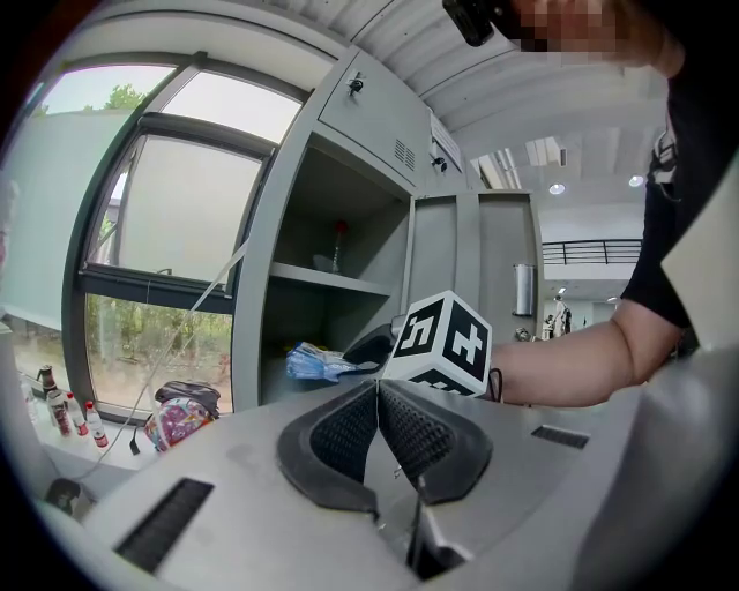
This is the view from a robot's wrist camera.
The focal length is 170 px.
[request] please estimate depth for the locker seen at x=261, y=287
Report lengths in cm. Roughly is fine. Don't use digits.
[reply] eighteen centimetres
[request] Is the distance from the camera to the spot at x=321, y=186 greater than the distance to the packet seen at x=312, y=361?
[reply] yes
[request] If I'm looking through this camera, how far away is the spot at x=494, y=171? Report lengths in cm. Roughly is fine. Don't use digits.
[reply] three hundred thirty centimetres
[request] What's the range from the camera to the spot at x=394, y=311? Report lengths in cm. Roughly is fine. Don't use digits.
[reply] thirty-nine centimetres
[request] Checking: how far is the locker seen at x=261, y=287 from the packet seen at x=312, y=361? Report lengths in cm. Roughly is fine. Don't use digits.
[reply] twelve centimetres
[request] Which is further off, the spot at x=326, y=189 or the spot at x=293, y=391?
[reply] the spot at x=326, y=189
[request] what's the real distance the spot at x=316, y=329 to the spot at x=321, y=186
Report lengths in cm. Roughly is fine. Don't use digits.
[reply] forty-eight centimetres
